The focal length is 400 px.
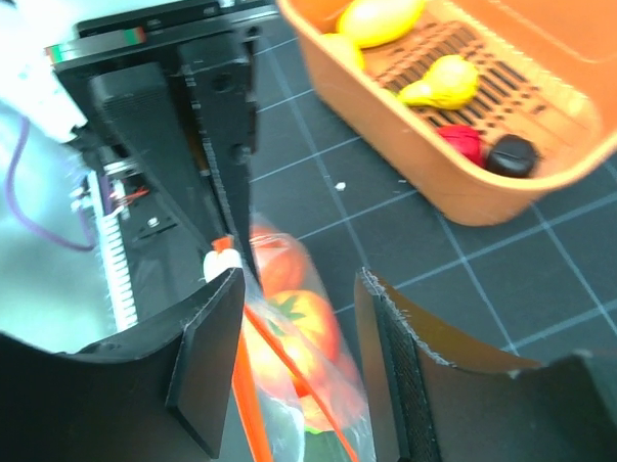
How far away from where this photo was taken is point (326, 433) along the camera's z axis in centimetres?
43.8

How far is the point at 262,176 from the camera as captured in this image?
1.809ft

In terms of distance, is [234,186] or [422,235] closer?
[234,186]

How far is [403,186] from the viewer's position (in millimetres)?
519

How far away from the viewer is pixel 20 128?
638 millimetres

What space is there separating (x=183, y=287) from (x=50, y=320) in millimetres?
188

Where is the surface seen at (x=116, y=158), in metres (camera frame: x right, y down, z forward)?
(-0.094, -0.035, 0.195)

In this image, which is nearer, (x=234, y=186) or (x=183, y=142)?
(x=183, y=142)

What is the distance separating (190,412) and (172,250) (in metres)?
0.473

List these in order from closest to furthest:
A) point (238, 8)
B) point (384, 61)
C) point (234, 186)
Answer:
1. point (238, 8)
2. point (234, 186)
3. point (384, 61)

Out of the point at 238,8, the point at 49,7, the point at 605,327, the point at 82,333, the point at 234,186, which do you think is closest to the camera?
the point at 49,7

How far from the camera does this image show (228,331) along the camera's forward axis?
0.119 metres

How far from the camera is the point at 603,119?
472mm

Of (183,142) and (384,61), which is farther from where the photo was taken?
(384,61)

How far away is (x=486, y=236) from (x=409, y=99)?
0.196 m

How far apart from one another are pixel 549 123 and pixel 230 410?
20.44 inches

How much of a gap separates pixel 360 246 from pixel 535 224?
211mm

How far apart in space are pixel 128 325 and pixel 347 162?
0.355 m

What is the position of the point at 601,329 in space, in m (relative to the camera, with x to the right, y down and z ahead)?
(0.319, 0.108, 0.435)

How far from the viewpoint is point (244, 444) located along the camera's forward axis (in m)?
0.446

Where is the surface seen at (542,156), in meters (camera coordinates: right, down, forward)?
(0.284, -0.090, 0.482)

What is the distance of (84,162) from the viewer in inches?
17.64

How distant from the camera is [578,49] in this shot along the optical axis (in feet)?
1.549
